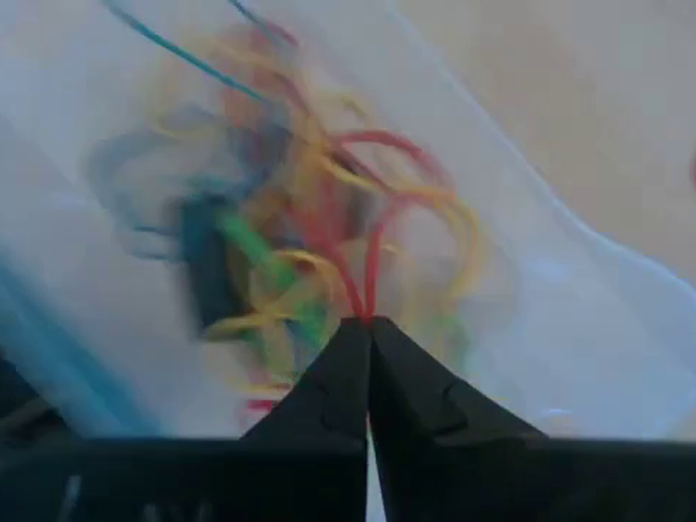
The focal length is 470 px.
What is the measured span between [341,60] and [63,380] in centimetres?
17.4

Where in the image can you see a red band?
(364, 261)

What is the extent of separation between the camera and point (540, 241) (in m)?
0.196

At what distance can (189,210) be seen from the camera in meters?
0.170

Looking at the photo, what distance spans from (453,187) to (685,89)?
9.6 centimetres

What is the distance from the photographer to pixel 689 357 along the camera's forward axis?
201mm

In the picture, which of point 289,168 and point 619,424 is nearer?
point 289,168

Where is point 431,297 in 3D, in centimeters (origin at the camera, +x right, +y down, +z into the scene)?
(3.4, 1.5, 19.7)

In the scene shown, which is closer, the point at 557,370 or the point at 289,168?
the point at 289,168

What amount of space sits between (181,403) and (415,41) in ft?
0.591

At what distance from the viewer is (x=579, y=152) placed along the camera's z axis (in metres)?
0.193

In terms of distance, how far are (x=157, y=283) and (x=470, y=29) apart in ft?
0.539

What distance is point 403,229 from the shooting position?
0.638ft

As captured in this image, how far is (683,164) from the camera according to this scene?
0.636 feet

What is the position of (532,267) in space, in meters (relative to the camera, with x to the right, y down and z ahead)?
(0.075, 0.003, 0.197)

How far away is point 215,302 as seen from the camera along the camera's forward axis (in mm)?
171

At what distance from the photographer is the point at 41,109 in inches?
7.44
